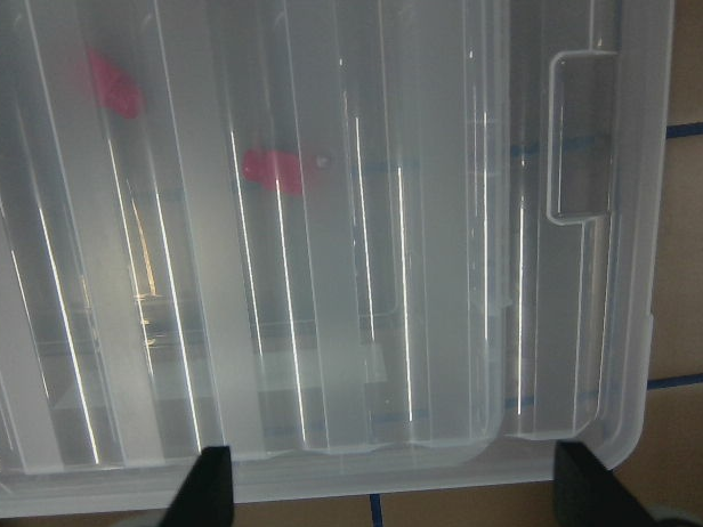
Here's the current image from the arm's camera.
1. How far is the spot at <624, 471> from where the picture was taken? Give it in inches. Tell me briefly.
The spot at <624, 471> is at a depth of 21.3 inches.
2. the spot at <475, 508> further from lens than the spot at <560, 457>
Answer yes or no.
yes
3. nearer the camera? the spot at <678, 88> or the spot at <657, 427>
Use a full sentence.
In this photo, of the spot at <678, 88> and the spot at <657, 427>, the one closer to the camera is the spot at <678, 88>.
4. Please determine how far apart the spot at <657, 427> and the spot at <475, 508> are. Give it in inches. Use a full sentence.
As the crow flies, the spot at <657, 427> to the spot at <475, 508> is 8.0 inches.
5. distance from camera to the spot at <683, 229>? Give it in inches. Use a full sentence.
In this image, the depth of the spot at <683, 229> is roughly 18.6 inches.
6. Looking at this photo, what's the depth of the spot at <687, 281>? Give it in inches. Tell me briefly.
The spot at <687, 281> is at a depth of 19.2 inches.
7. Length of the straight line joining the spot at <687, 281> and the spot at <683, 229>? Give it in inches. Use a full sentence.
A straight line from the spot at <687, 281> to the spot at <683, 229> would be 2.0 inches long.
